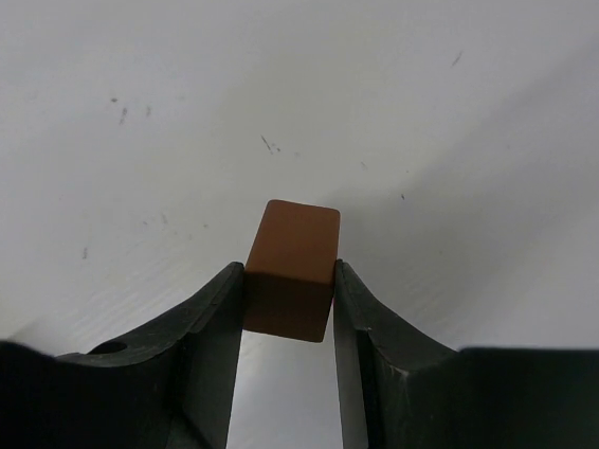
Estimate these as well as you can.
Prompt: I want to know how far the surface at (x=554, y=101) is from the surface at (x=456, y=150).
Response: 6.7 cm

Prompt: What's the distance from my viewpoint to the surface at (x=286, y=11)?
Response: 24.9 cm

Prompt: Can you tell how far the surface at (x=554, y=101) is from the camera?
Response: 23.6 cm

Prompt: For this image, determine the depth of the surface at (x=147, y=264).
Response: 22.3 cm

Prompt: Is the surface at (x=456, y=150) at less than 12 cm from the camera? True or false?
Response: False

Prompt: how far away is the surface at (x=147, y=264) from the surface at (x=127, y=119)
Response: 8.5 cm

Prompt: How far from the camera would you say the surface at (x=127, y=119) is?
Response: 23.8 cm

